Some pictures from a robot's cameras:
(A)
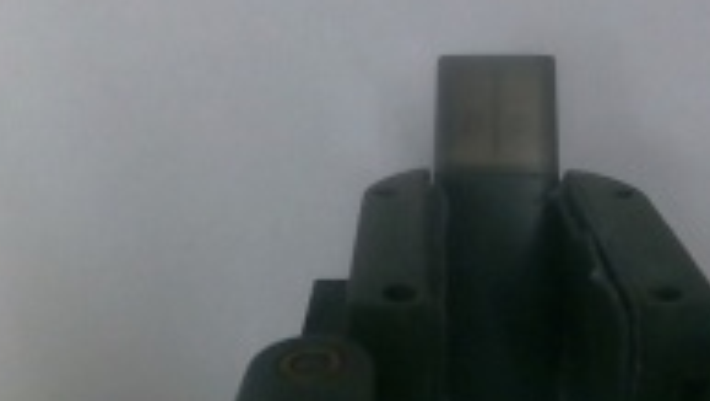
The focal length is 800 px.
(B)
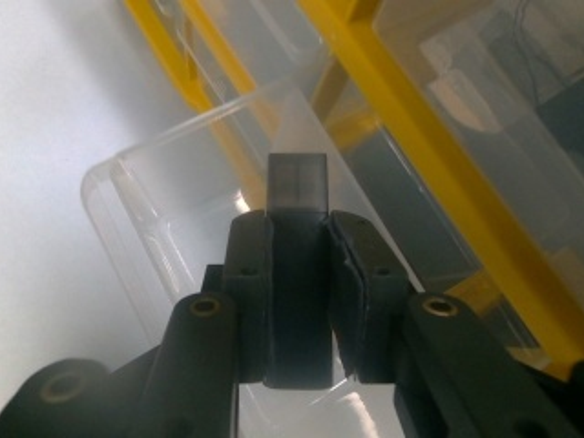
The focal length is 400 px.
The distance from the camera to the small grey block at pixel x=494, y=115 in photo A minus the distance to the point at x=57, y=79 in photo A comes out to -5.2cm.
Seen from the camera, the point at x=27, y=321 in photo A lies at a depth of 14.5cm.
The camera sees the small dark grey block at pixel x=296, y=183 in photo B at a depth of 10.8cm.
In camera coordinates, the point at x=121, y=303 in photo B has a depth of 28.9cm.
